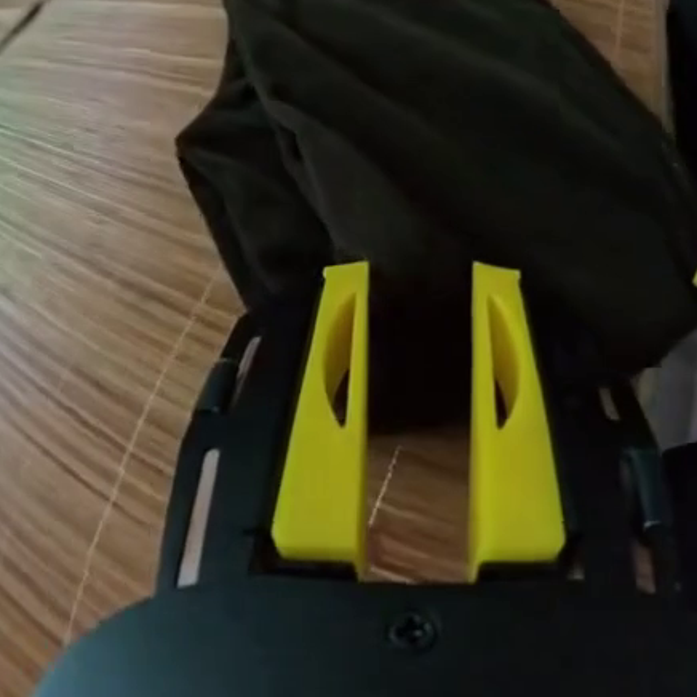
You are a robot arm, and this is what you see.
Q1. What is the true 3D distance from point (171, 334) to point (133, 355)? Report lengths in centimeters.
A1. 3.6

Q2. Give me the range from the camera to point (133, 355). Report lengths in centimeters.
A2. 33.1

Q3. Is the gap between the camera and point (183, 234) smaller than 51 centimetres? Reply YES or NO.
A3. YES.

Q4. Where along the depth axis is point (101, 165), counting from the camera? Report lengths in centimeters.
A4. 39.5

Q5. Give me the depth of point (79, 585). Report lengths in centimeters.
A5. 28.9

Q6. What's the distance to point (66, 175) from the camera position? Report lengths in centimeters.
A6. 39.8

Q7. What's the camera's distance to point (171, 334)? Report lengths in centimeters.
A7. 33.2

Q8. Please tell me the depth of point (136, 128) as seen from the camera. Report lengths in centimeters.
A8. 40.4

